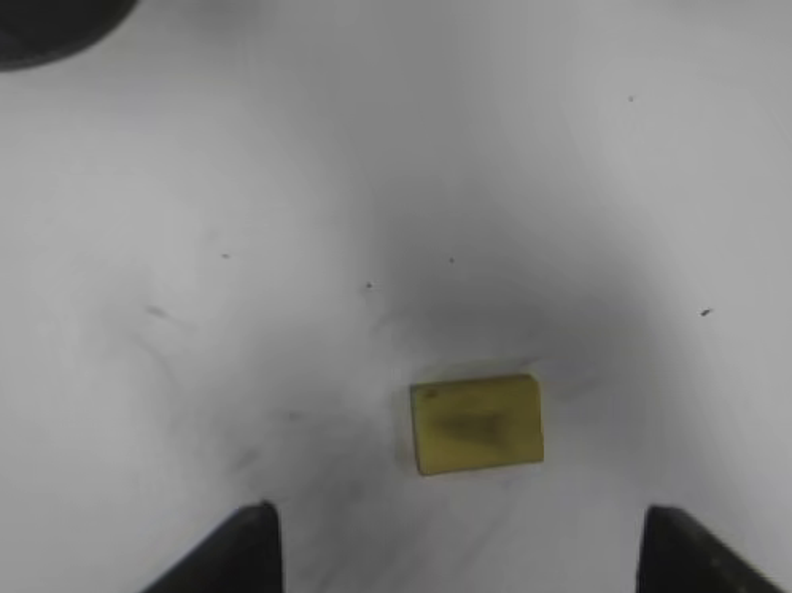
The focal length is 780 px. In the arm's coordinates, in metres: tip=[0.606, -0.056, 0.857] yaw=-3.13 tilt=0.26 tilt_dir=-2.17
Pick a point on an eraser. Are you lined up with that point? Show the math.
Eraser: pixel (477, 425)
Going straight down, the gripper lands at: (408, 435)
Offset right in the picture ~ 0.017 m
Offset up in the picture ~ 0.002 m
Picture right, in the arm's axes = (cos(yaw), sin(yaw)) = (cos(-3.13), sin(-3.13)) = (-1.000, -0.012)
Picture up, in the arm's axes = (-sin(yaw), cos(yaw)) = (0.012, -1.000)
Move = offset right * picture right + offset up * picture up = 0.017 * (-1.000, -0.012) + 0.002 * (0.012, -1.000) = (-0.017, -0.002) m
Goal = tip + move = (0.606, -0.056) + (-0.017, -0.002) = (0.589, -0.058) m
Length of the move = sqrt((-0.017)**2 + (-0.002)**2) = 0.017 m
Lined up (within 0.02 m)? 0.017 < 0.02, so yes
